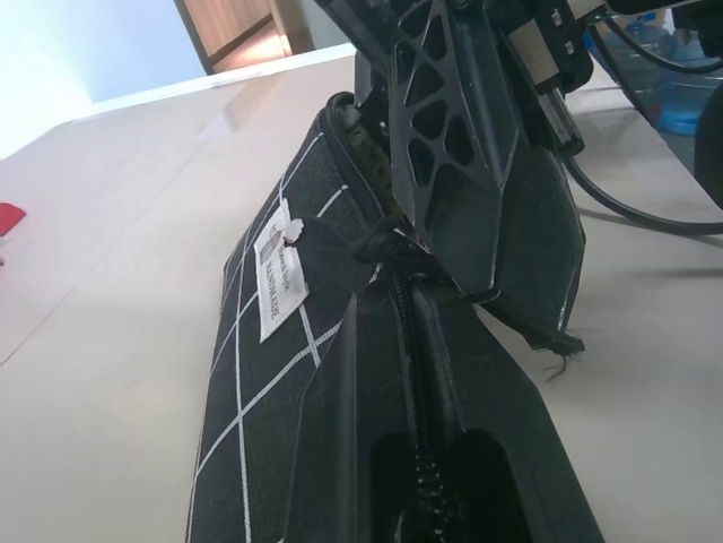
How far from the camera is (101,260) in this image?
1.069 ft

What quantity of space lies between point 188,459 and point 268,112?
15.91 inches

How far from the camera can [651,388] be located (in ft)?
0.487

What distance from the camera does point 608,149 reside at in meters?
0.271

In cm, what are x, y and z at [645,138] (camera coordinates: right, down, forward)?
(17.3, -8.2, 27.0)

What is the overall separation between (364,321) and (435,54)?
60 mm

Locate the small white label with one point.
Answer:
[277, 283]

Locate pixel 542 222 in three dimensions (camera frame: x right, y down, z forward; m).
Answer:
(0.035, -0.010, 0.086)

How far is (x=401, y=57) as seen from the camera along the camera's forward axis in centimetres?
9.8

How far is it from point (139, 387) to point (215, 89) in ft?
1.821

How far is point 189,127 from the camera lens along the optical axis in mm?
529

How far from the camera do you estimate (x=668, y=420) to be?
5.48 inches

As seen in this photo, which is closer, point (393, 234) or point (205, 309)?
point (393, 234)

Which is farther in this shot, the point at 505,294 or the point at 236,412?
the point at 236,412

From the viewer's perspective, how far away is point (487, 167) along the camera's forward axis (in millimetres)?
79

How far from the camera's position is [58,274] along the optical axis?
0.329 meters

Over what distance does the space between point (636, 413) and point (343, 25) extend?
147 mm
